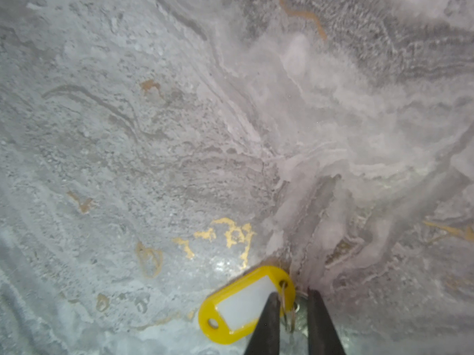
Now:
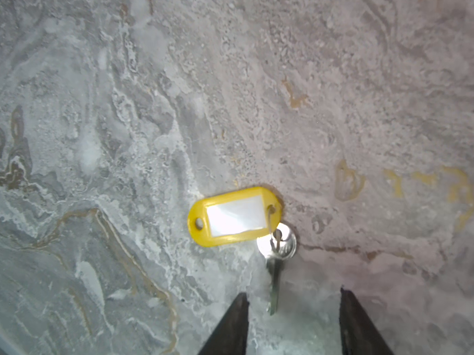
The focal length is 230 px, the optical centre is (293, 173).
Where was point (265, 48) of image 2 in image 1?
[44, 170]
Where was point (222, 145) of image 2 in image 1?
[39, 265]
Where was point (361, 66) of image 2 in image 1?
[123, 160]
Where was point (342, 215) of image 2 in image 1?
[156, 289]
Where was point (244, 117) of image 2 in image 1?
[48, 234]
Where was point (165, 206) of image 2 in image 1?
[10, 339]
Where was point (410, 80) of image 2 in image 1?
[163, 159]
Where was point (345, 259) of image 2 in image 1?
[173, 326]
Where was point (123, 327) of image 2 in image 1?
out of view
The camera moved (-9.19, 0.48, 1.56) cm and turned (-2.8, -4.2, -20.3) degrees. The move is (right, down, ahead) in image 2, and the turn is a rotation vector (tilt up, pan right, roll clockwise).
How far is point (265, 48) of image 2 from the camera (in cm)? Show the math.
Match in image 1: (44, 170)
Lens distortion: small, but non-square pixels can throw off triangulation
Estimated depth: about 10.3 cm
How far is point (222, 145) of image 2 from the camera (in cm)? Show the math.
Match in image 1: (39, 265)
Lens distortion: small, but non-square pixels can throw off triangulation
Estimated depth: about 11.1 cm
